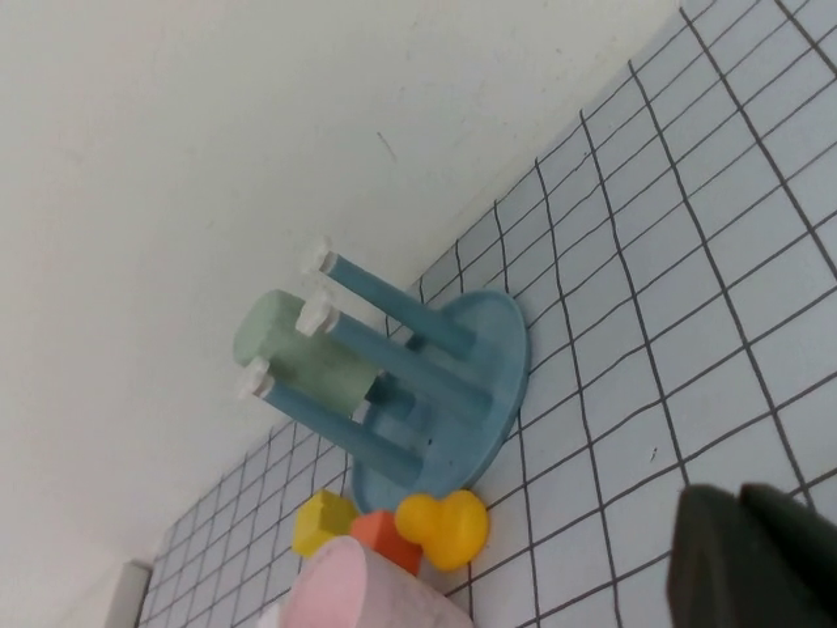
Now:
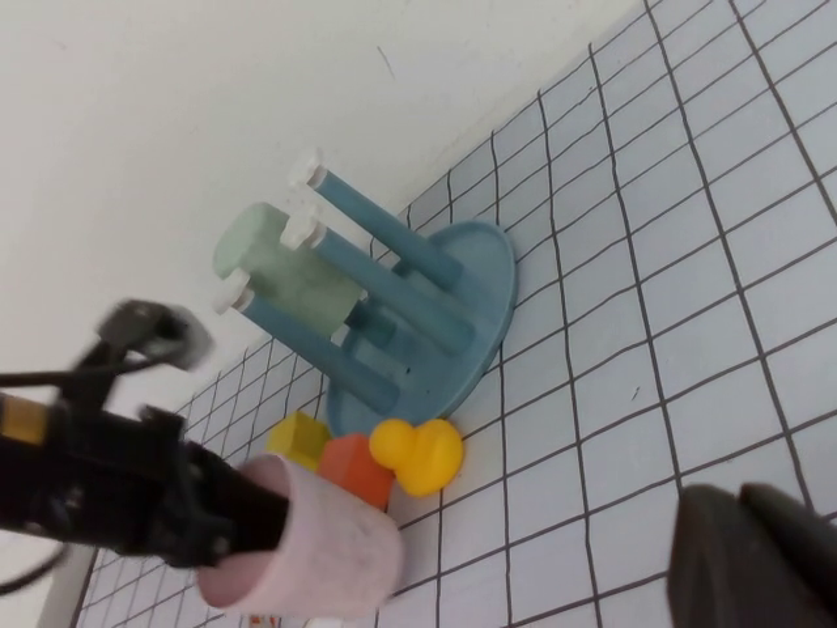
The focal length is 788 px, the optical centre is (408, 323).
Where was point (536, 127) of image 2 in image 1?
[537, 194]
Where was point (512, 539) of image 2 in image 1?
[542, 611]
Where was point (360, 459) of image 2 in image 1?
[387, 536]
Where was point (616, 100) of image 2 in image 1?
[611, 163]
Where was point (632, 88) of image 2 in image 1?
[625, 151]
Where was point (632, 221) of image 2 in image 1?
[636, 282]
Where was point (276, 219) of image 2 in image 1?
[291, 305]
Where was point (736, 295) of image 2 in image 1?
[743, 350]
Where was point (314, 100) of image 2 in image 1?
[321, 185]
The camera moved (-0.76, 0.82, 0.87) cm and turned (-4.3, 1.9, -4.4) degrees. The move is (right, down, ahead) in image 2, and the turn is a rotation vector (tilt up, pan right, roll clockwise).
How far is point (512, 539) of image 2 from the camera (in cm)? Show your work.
Same point in image 1: (542, 611)
Lens distortion: small
Corrected for the turn = (542, 611) rotated by (4.3, -1.9, 4.4) degrees = (493, 553)
Shift in x = 493 - 512 = -19 px
Pixels from centre = 493 - 408 = 85 px
Depth = (focal length * move right - pixels from centre * move ahead) / shift = (788 * (-0.76) - 85 * 0.87) / (-19) = (-598.88 - 73.95) / (-19) = -672.83 / (-19) = 35.4 cm
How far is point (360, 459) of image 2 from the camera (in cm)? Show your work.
Same point in image 1: (387, 536)
Lens distortion: small
Corrected for the turn = (387, 536) rotated by (4.3, -1.9, 4.4) degrees = (348, 471)
Shift in x = 348 - 360 = -12 px
Pixels from centre = 348 - 408 = -60 px
Depth = (focal length * move right - pixels from centre * move ahead) / shift = (788 * (-0.76) - (-60) * 0.87) / (-12) = (-598.88 - (-52.2)) / (-12) = -546.68 / (-12) = 45.6 cm
